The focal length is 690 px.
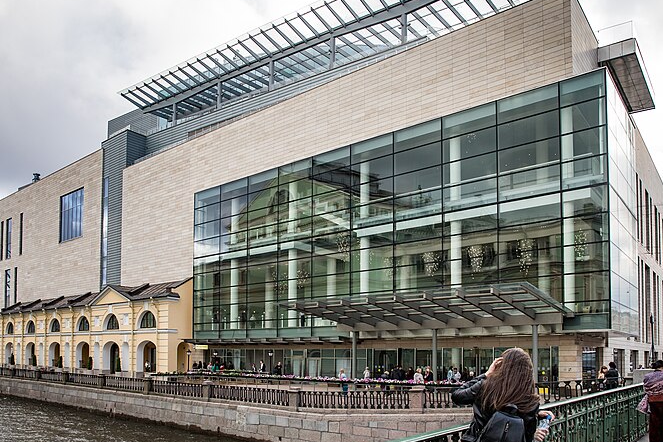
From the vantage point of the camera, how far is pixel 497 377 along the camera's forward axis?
14.6 ft

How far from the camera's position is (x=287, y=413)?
77.3 feet

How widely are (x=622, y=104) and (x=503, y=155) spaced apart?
232 inches

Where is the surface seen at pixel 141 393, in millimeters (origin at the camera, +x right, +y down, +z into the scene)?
(-9102, 8259, 32782)

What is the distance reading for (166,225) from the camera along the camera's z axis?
161 ft

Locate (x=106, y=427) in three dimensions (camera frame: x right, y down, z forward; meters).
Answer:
(-10.05, 9.22, 30.58)

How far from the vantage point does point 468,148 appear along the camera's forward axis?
29767 mm

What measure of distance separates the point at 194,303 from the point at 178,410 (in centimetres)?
1573

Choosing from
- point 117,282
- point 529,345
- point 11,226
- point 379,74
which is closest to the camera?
point 529,345

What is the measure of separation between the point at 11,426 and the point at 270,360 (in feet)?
47.2

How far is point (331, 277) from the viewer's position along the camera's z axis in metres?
35.1

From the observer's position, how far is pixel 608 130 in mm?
26183

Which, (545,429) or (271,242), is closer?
(545,429)

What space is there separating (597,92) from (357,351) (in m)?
16.4

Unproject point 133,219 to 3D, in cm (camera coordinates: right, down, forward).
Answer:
(-1529, -12, 5266)

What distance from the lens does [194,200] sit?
4640 centimetres

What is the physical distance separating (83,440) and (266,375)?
883 cm

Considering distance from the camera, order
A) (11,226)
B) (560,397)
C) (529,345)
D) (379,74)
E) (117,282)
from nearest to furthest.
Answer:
1. (560,397)
2. (529,345)
3. (379,74)
4. (117,282)
5. (11,226)

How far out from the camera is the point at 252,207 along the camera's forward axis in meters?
41.3

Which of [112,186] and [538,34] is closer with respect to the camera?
[538,34]

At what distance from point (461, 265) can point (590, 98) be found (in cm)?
840

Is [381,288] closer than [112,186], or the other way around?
[381,288]

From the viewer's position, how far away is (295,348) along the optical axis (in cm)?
3817
